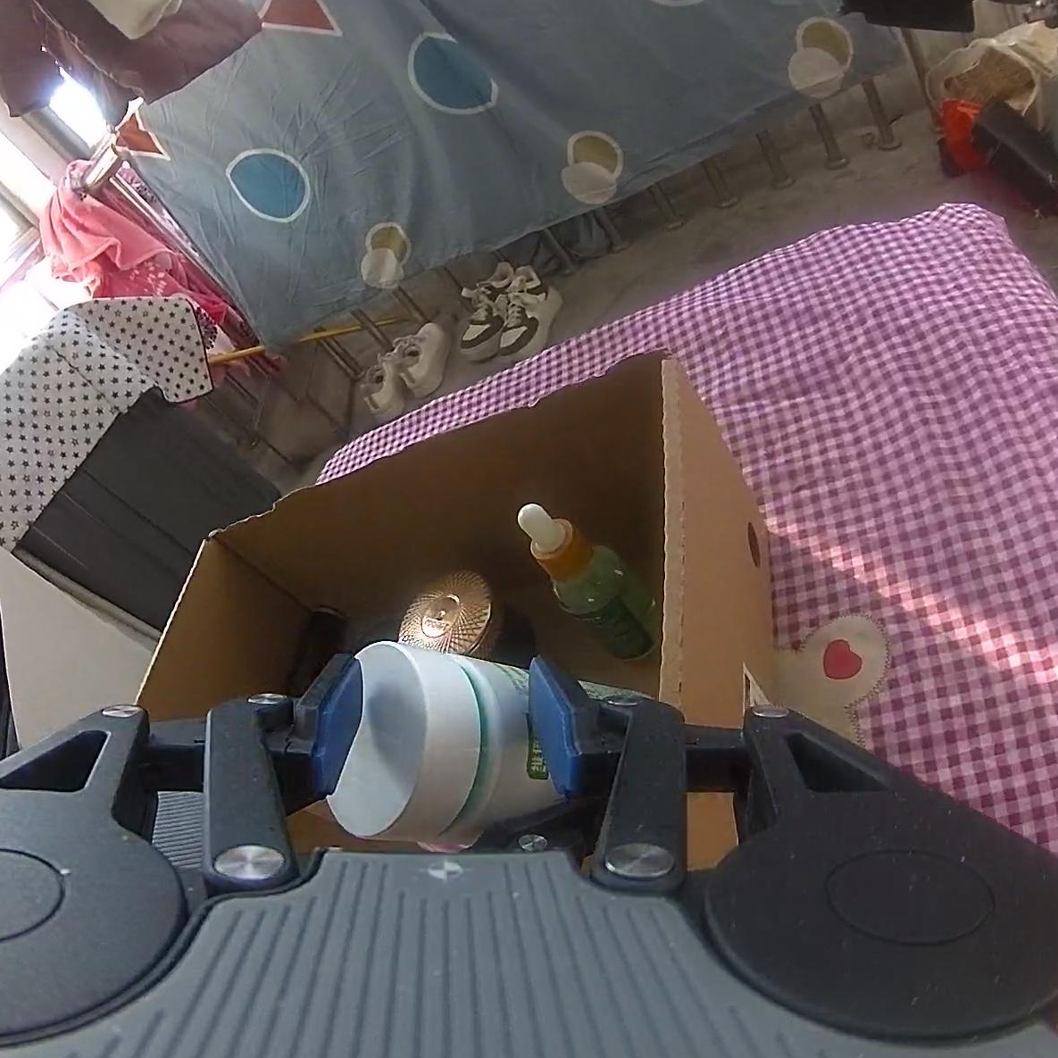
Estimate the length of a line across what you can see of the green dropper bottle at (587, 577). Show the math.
Actual size ≈ 2.9 cm
Edge pixels: (560, 605), (614, 551)
Size in pixels = √((614 - 560)² + (605 - 551)²) = 76 px
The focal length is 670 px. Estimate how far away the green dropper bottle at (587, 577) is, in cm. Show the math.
Depth = focal length · actual size / size in pixels = 670 · 2.9 / 76 = 25.6 cm
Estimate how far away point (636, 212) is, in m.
1.35
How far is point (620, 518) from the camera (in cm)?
28.2
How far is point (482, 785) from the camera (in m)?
0.13
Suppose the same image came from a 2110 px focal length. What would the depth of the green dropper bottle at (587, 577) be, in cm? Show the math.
Depth = focal length · actual size / size in pixels = 2110 · 2.9 / 76 = 80.5 cm
